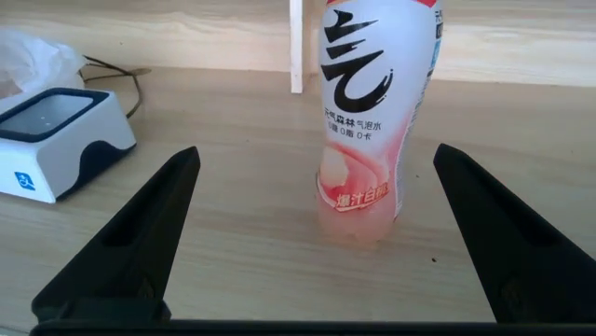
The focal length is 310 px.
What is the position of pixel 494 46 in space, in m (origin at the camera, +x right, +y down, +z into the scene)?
(0.305, -0.189, 0.467)

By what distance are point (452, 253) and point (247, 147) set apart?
0.766ft

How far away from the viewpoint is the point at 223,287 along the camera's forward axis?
0.703 ft

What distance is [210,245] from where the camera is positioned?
0.24 metres

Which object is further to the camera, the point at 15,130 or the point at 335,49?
the point at 15,130

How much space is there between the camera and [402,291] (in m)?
0.21

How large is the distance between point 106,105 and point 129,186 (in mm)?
86

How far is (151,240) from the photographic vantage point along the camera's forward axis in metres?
0.08

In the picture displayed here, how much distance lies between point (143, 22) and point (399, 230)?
1.950 feet

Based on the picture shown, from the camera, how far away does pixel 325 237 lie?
248mm

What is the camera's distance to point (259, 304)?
20.4 cm

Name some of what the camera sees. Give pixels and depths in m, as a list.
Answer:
- upright divider [297, 47]: 0.442 m
- scanner [56, 140]: 0.266 m
- pink bottle [367, 140]: 0.170 m

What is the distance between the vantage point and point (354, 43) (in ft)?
0.45

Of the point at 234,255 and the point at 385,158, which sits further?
the point at 234,255

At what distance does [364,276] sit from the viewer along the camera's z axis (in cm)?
21.9

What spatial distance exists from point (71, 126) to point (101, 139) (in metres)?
0.04

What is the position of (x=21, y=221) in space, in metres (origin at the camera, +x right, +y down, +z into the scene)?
(-0.239, 0.045, 0.268)

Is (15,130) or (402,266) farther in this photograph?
(15,130)
